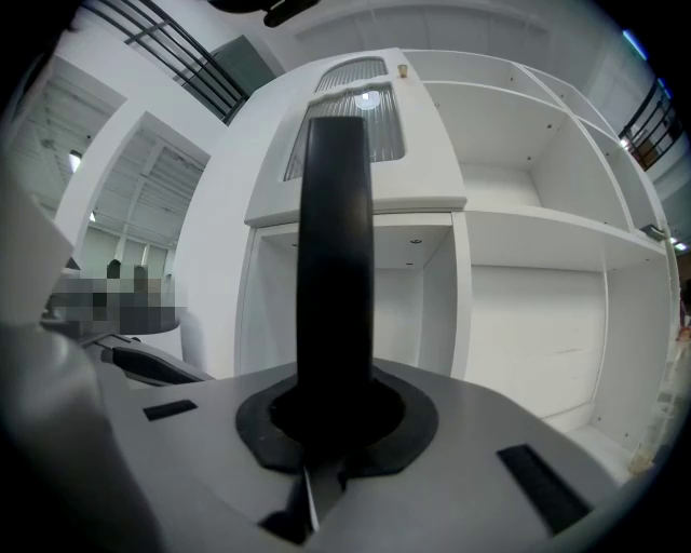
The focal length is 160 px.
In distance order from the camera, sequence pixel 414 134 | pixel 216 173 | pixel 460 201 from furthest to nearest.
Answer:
1. pixel 216 173
2. pixel 414 134
3. pixel 460 201

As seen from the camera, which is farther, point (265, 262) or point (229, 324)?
point (229, 324)

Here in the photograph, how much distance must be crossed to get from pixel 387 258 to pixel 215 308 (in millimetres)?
767

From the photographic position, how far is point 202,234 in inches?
30.86

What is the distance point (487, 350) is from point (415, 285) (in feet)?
0.808

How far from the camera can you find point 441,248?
20.1 centimetres

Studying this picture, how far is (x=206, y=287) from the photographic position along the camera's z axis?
0.670 metres

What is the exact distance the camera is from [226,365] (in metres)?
0.547

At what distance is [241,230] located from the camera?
65.3 cm

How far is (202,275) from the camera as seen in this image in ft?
2.306

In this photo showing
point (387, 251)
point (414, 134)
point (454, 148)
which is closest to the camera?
point (414, 134)

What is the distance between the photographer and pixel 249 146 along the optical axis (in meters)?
0.825

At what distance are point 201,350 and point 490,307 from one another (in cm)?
116.2

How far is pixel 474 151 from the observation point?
32.4cm

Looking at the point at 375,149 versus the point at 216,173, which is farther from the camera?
the point at 216,173

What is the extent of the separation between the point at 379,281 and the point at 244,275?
29.5 centimetres

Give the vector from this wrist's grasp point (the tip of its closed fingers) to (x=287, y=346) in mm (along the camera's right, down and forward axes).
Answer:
(-107, 89, 189)

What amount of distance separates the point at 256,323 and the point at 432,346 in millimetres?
270

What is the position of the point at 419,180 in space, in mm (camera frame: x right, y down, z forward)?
(78, -98, 150)

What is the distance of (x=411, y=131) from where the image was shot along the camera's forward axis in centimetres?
16.1

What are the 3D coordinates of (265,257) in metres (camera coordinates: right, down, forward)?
(-0.126, -0.026, 0.239)

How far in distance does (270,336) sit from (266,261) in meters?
0.125

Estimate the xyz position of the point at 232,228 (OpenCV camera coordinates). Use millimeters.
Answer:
(-544, -220, 679)

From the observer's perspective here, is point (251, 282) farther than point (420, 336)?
No

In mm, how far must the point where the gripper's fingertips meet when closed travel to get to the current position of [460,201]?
179

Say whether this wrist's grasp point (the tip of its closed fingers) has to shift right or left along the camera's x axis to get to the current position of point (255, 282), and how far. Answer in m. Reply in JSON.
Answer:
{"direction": "left", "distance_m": 0.127}

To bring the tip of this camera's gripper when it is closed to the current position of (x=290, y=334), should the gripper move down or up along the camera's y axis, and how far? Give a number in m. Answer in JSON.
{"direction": "down", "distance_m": 0.067}
